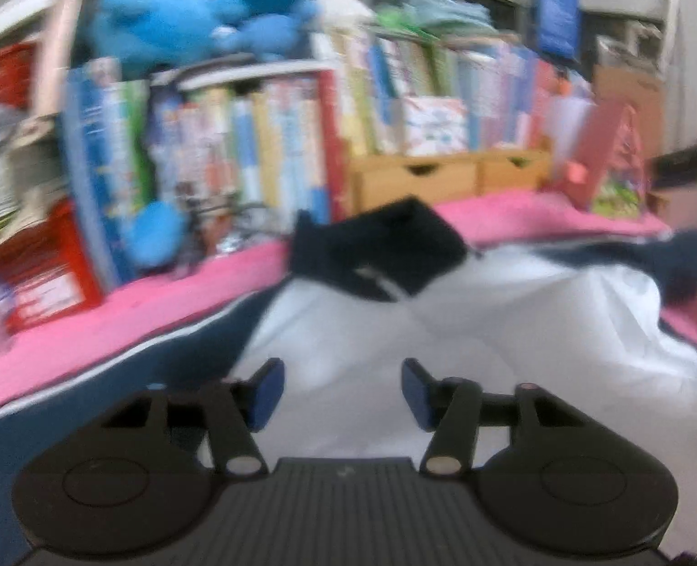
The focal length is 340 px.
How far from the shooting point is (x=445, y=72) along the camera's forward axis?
0.496m

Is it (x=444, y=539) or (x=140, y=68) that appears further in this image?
(x=140, y=68)

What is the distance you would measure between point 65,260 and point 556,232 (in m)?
0.672

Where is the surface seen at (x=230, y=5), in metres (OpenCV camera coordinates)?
(-0.148, -0.352, 0.301)

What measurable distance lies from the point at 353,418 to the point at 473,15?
0.724 m

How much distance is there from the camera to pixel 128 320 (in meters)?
0.310

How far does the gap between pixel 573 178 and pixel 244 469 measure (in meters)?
0.688

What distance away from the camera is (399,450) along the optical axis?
7.07 inches

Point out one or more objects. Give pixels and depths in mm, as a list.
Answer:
- blue plush toy (178, 31): 277 mm
- pink cloth (132, 318): 313 mm

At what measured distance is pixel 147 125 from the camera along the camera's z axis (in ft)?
1.038

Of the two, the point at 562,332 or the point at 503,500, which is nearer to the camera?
the point at 503,500

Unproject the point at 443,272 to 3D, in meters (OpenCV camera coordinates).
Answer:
(0.097, -0.010, 0.335)

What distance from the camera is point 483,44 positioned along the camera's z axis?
48.0cm

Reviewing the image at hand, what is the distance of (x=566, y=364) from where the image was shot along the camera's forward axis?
221mm

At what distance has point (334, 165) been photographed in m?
0.452

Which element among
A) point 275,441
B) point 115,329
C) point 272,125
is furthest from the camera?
point 272,125

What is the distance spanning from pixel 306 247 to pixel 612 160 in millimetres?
578

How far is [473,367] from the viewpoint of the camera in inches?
9.01
